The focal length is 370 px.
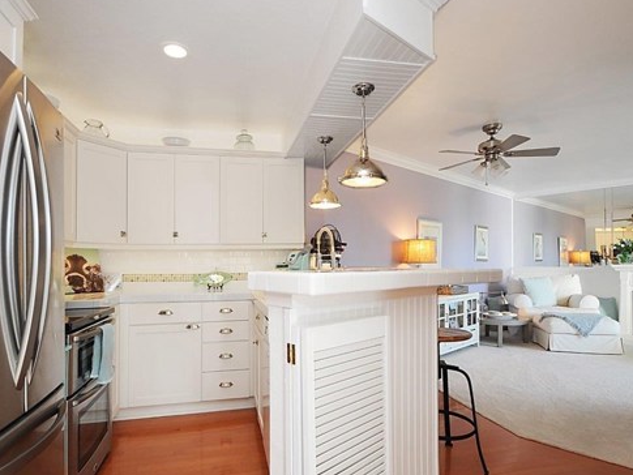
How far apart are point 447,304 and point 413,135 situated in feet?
7.01

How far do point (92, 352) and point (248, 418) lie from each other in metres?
1.38

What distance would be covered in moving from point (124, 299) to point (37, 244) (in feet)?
6.21

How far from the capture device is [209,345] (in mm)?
3171

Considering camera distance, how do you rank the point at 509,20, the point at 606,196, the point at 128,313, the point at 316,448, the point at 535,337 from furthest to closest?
the point at 606,196
the point at 535,337
the point at 128,313
the point at 509,20
the point at 316,448

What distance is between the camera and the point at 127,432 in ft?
9.26

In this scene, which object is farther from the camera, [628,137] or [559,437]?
[628,137]

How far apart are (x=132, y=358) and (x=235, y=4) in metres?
2.62

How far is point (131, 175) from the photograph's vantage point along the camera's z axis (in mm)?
3435

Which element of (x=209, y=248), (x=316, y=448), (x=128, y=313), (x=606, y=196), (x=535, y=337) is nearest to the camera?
(x=316, y=448)

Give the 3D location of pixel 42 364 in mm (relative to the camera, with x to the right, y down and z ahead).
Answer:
(-949, 447, 1354)

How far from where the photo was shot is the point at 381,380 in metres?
1.43

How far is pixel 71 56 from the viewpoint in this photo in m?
2.58

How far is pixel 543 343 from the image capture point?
4.81 metres

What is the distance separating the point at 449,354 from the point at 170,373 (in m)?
3.27

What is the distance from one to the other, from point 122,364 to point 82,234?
1.09 meters

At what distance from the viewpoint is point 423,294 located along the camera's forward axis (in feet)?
5.62

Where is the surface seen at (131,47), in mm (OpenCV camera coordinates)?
(-1139, -1174, 2453)

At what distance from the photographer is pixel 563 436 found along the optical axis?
7.82ft

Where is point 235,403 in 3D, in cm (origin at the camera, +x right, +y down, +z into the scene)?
(-69, 145, 323)

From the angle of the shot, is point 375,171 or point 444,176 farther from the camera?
point 444,176

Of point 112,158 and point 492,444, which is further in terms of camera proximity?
point 112,158

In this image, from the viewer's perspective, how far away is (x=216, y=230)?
359 cm
